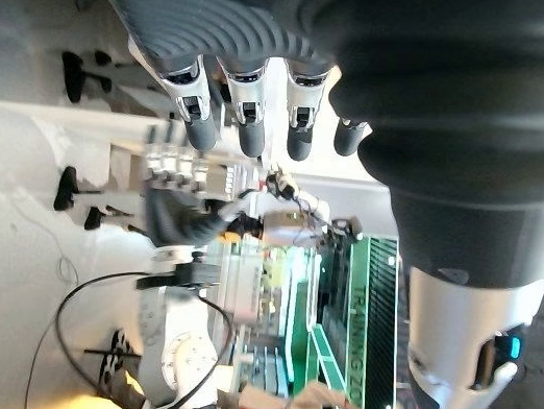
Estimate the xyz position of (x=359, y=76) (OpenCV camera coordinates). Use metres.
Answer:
(0.020, -0.029, 0.075)

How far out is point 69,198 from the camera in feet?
4.049

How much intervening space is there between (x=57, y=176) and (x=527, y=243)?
1.380 meters

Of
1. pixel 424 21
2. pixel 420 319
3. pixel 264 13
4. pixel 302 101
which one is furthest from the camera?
pixel 302 101

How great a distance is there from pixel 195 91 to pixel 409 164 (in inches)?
4.69

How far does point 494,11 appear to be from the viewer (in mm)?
55

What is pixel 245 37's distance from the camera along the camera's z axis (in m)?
0.097

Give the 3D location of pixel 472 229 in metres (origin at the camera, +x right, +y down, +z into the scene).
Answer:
(0.054, 0.007, 0.088)

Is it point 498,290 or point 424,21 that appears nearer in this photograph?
point 424,21

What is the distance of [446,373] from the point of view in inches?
4.94

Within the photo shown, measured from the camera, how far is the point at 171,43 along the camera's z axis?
0.103 m

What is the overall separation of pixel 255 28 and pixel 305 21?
2.4 centimetres

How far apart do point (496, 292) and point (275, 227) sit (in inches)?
60.99

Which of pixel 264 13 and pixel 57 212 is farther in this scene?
pixel 57 212

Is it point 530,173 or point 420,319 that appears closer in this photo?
point 530,173

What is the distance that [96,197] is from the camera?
1455 millimetres

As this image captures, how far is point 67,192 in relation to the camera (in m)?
1.232

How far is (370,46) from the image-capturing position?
70 mm

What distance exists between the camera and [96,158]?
144.3 centimetres

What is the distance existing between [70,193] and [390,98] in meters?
1.426

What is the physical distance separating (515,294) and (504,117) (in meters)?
0.062

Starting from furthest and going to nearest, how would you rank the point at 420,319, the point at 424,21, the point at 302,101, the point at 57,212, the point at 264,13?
the point at 57,212 → the point at 302,101 → the point at 420,319 → the point at 264,13 → the point at 424,21

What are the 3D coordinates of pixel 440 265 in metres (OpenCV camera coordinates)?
(0.051, 0.019, 0.099)
